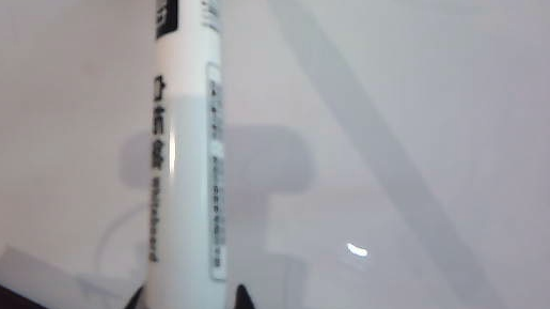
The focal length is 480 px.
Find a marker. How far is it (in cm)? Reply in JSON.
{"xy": [185, 295], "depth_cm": 8.8}
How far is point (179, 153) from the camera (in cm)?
9.8
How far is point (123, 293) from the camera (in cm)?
33.4
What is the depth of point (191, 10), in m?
0.109
